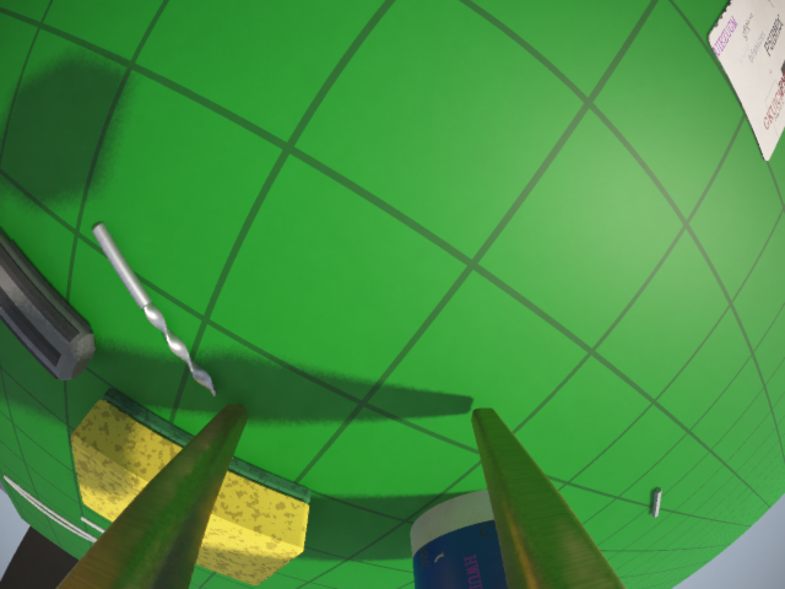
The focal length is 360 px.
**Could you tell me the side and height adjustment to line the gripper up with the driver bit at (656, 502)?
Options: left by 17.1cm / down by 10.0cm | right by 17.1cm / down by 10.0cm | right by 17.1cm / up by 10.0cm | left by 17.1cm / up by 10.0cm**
right by 17.1cm / down by 10.0cm

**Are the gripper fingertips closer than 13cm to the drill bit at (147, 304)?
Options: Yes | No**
Yes

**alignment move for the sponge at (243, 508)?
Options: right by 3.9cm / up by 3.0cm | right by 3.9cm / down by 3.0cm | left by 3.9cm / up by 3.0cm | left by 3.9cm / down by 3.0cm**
left by 3.9cm / down by 3.0cm

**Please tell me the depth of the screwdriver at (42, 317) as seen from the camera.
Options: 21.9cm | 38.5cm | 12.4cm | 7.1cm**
7.1cm

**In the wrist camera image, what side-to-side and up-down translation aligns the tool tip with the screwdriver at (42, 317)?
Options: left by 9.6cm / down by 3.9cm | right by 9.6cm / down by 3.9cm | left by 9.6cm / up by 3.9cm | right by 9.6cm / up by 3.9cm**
left by 9.6cm / up by 3.9cm

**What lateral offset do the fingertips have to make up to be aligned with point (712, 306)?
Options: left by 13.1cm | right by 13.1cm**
right by 13.1cm

